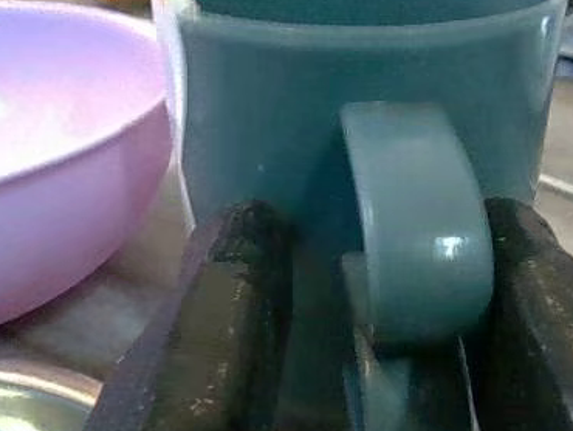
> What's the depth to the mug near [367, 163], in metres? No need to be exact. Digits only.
0.08
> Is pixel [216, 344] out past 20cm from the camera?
Nope.
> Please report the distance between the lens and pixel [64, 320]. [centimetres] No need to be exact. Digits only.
17
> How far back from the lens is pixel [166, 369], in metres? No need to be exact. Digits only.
0.06
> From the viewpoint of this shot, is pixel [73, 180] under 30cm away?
Yep.
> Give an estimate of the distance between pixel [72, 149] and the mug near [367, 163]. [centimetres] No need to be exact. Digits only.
8
